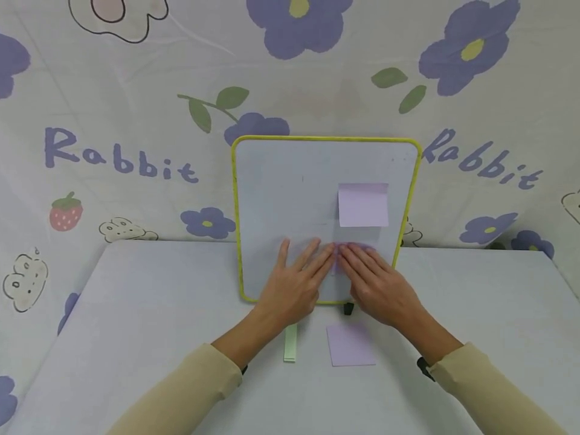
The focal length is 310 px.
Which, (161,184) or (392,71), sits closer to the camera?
(392,71)

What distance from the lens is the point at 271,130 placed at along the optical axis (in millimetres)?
483

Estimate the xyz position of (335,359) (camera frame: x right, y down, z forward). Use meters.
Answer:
(0.079, 0.274, 0.549)

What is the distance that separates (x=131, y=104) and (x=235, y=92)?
15.8 cm

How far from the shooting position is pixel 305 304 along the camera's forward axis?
48.1 centimetres

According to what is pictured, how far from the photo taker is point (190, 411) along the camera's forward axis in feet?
1.164

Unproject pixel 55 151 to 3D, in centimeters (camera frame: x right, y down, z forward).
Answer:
(-39.0, -12.2, 51.8)

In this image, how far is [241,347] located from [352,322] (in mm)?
268

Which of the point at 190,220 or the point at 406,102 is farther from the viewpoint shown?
the point at 190,220

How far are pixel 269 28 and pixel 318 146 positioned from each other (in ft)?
0.571

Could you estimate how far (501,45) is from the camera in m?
0.404

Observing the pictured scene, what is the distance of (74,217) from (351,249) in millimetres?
542

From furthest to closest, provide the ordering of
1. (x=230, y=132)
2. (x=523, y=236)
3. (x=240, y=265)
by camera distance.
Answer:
(x=523, y=236) > (x=240, y=265) > (x=230, y=132)

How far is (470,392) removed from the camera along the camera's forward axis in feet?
1.205

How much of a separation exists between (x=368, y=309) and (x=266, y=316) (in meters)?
0.166

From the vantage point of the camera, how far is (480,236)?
0.706m

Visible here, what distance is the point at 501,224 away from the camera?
2.220ft

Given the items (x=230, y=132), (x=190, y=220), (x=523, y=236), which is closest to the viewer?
(x=230, y=132)

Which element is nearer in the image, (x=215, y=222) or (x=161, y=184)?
(x=161, y=184)

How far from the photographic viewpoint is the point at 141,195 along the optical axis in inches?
24.67

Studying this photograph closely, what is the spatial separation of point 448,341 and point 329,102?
0.411 meters

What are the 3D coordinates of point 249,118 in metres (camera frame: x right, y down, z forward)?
(-0.061, -0.164, 0.470)

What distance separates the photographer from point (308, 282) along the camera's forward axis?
0.491 meters
